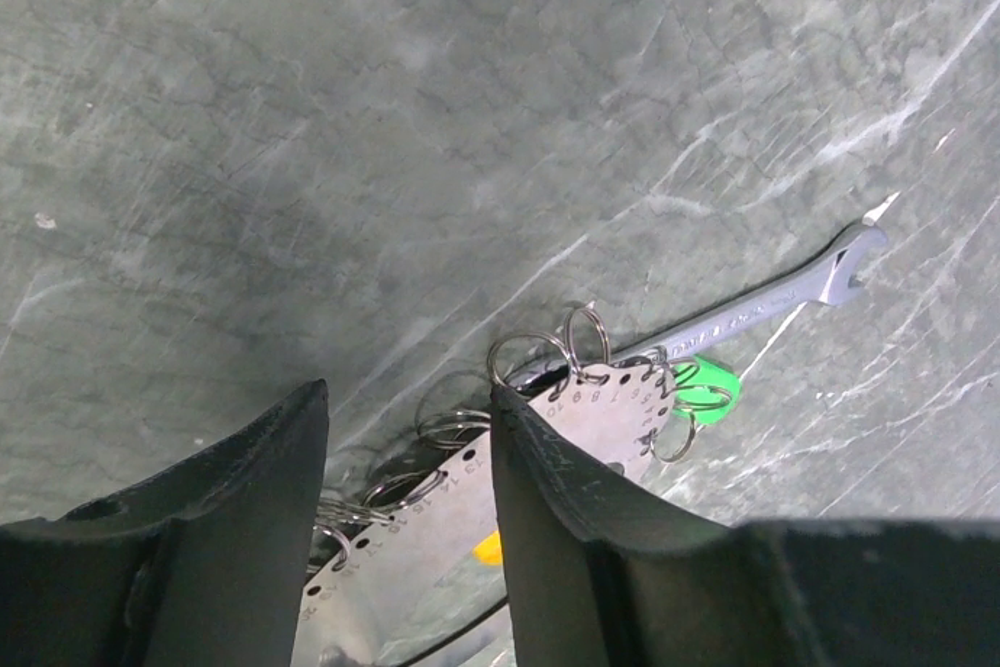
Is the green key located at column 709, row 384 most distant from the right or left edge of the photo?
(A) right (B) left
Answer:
B
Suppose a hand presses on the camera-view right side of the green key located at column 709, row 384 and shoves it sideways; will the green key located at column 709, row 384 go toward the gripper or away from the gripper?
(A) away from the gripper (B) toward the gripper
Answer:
B
